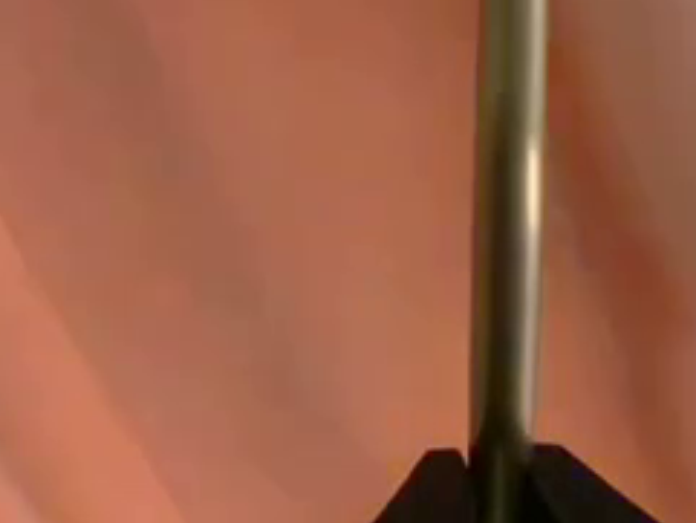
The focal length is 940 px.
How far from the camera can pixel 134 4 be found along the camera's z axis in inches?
6.04

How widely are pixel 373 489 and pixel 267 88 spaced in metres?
0.08

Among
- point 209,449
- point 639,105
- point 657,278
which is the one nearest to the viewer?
point 639,105

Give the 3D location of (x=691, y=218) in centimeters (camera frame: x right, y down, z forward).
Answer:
(4.9, -0.6, 13.3)

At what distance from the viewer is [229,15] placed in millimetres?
157

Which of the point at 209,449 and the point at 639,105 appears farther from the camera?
the point at 209,449

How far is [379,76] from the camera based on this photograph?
163 millimetres

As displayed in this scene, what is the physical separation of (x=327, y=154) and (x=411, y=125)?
16mm

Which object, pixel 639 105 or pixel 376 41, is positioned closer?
pixel 639 105

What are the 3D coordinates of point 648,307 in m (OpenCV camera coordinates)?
(0.051, 0.008, 0.157)

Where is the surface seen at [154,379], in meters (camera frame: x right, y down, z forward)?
(-0.034, 0.021, 0.167)

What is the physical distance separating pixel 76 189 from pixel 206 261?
0.02 m

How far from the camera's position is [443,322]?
0.17 m

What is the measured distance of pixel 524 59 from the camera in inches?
3.78

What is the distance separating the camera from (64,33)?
153mm

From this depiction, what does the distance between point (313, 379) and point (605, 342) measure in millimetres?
55

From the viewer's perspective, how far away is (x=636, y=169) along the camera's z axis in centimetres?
14.0

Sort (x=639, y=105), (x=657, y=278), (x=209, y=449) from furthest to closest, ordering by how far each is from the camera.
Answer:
(x=209, y=449), (x=657, y=278), (x=639, y=105)

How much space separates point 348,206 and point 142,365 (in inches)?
1.79

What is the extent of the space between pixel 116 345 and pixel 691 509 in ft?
0.37

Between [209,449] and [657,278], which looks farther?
[209,449]

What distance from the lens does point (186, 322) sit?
16.6cm

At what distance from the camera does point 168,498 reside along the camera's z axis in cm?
17.2
